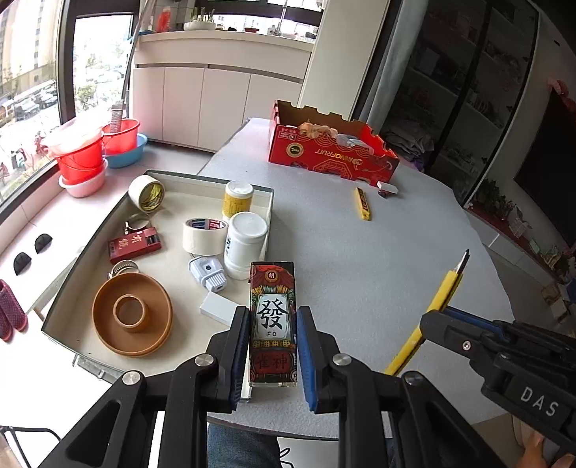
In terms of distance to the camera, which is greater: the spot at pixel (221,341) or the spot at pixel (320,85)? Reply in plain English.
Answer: Between the spot at pixel (320,85) and the spot at pixel (221,341), the one that lies farther from the camera is the spot at pixel (320,85).
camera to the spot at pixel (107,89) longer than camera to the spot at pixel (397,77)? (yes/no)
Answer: yes
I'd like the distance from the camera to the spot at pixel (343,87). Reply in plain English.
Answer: The spot at pixel (343,87) has a depth from the camera of 981 mm.
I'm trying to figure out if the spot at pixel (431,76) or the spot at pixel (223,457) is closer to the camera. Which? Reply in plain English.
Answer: In the depth comparison of the spot at pixel (431,76) and the spot at pixel (223,457), the closer one is the spot at pixel (223,457).
